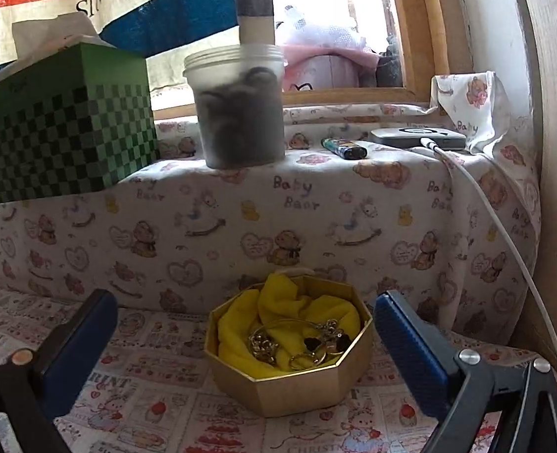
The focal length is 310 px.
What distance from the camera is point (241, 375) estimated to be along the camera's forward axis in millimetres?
165

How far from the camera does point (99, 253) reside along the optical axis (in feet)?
0.895

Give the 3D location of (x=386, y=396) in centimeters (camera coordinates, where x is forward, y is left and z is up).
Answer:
(18.1, -7.8, -12.0)

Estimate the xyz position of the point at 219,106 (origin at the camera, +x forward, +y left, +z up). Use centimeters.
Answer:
(23.5, 4.8, 9.9)

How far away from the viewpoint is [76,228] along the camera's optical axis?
26.3cm

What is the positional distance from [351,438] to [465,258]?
0.569 ft

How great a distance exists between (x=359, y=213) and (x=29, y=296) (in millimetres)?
415

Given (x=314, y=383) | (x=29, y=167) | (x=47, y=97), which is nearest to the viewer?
(x=314, y=383)

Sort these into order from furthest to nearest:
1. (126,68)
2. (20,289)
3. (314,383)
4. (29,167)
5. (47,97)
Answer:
(20,289), (126,68), (29,167), (47,97), (314,383)

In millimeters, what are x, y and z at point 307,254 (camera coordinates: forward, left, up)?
(262, -25, -24)

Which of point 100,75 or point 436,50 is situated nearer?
point 100,75

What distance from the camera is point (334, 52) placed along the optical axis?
371 mm

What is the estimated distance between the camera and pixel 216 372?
190mm

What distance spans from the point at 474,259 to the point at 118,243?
35.0cm

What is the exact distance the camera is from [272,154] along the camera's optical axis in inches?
10.20

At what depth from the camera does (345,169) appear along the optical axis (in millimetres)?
230

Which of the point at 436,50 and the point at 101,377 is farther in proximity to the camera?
the point at 436,50

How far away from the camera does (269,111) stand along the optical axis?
24.4cm

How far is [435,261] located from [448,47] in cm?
25.6

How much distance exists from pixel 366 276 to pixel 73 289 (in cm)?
32.3

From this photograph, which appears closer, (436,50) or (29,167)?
(29,167)

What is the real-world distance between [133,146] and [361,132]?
246 millimetres

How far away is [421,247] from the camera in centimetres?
25.1
